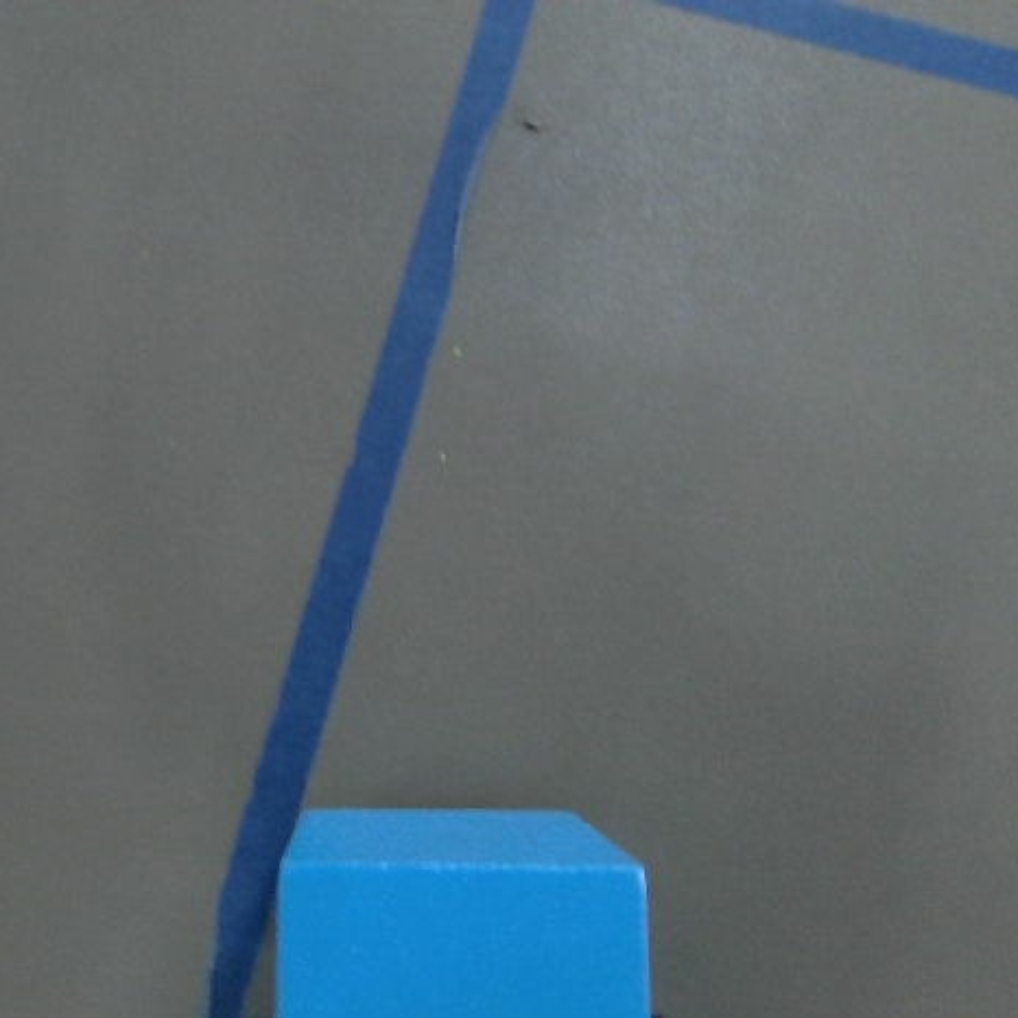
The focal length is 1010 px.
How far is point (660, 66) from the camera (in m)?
0.21
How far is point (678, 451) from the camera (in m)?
0.20
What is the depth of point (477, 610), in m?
0.20
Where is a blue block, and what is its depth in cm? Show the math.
Pixel: (438, 929)
Endpoints: (280, 929), (645, 929)
Apparent span = 645 - 280 = 365 px
True span ≈ 5.0 cm
Depth = focal length · true span / apparent span = 1010 · 5.0 / 365 = 13.8 cm
